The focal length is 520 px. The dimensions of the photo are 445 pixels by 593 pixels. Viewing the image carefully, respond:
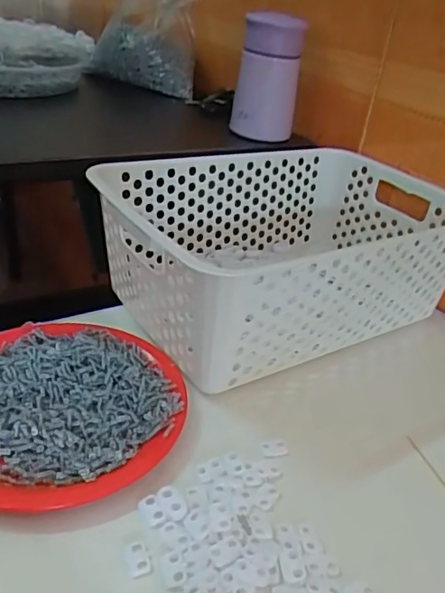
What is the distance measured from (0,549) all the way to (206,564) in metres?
0.11

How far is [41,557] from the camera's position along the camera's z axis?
270 mm

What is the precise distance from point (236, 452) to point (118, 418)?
0.261ft

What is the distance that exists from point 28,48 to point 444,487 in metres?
0.85

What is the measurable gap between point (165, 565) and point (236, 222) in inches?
13.95

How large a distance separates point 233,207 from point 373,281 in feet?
0.62

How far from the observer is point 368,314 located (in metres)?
0.42

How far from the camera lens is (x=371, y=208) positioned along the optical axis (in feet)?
1.81

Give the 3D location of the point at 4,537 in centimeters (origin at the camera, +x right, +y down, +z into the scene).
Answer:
(-11.4, 12.7, 27.7)

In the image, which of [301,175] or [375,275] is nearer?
[375,275]

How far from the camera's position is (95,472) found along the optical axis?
30.5 centimetres

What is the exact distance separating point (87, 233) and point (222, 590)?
175.3cm

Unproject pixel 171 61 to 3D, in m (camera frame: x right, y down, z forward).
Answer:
(-0.068, -0.316, 0.719)

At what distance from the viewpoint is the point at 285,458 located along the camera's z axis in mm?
339

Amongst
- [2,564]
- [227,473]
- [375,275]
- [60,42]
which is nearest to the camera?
[2,564]

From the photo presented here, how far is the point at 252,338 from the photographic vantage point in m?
0.36

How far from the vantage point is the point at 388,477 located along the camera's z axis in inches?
13.10

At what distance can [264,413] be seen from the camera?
37.4 centimetres

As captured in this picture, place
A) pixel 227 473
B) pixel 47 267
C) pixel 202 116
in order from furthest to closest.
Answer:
pixel 47 267 > pixel 202 116 > pixel 227 473

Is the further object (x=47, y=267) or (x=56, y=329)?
(x=47, y=267)

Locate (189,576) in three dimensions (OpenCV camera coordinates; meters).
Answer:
(-0.017, 0.143, 0.265)

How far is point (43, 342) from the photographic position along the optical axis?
0.39m

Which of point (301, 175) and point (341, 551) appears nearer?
point (341, 551)
